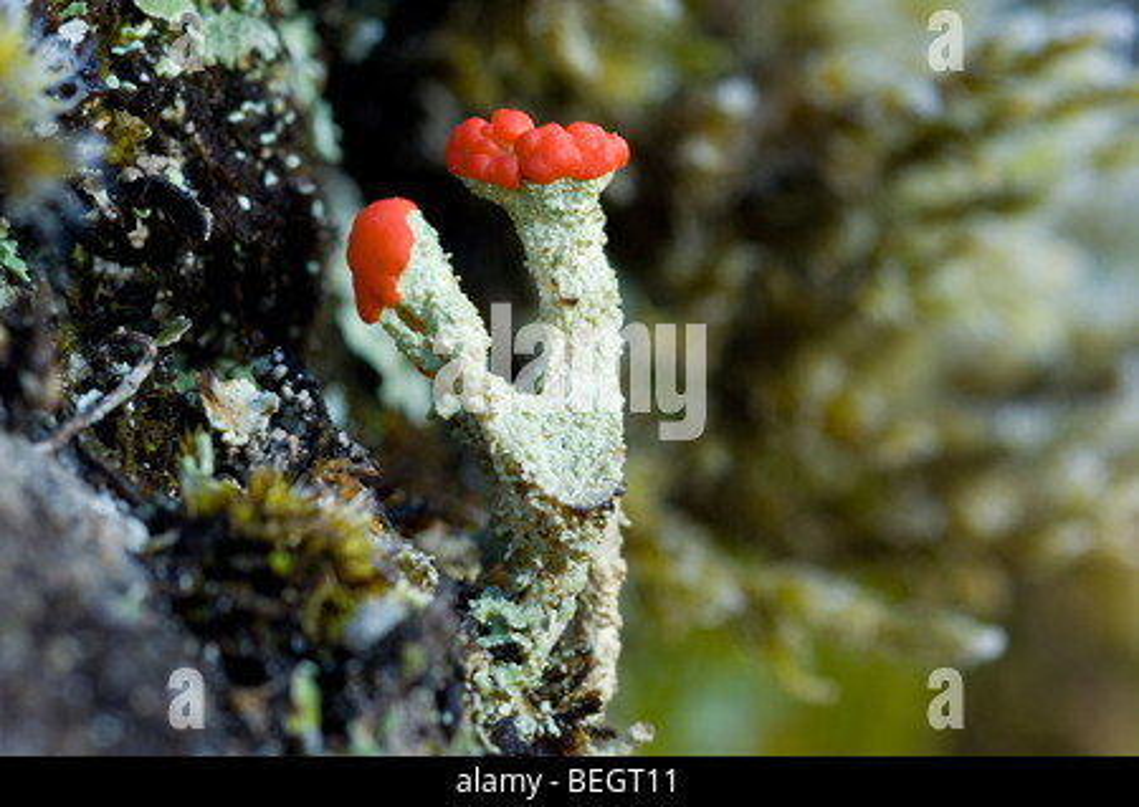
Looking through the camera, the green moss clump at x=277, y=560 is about 45 mm away.
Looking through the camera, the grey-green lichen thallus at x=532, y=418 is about 53 mm away.
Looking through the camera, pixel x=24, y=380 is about 45 mm away.
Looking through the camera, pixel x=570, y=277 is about 55 mm away.
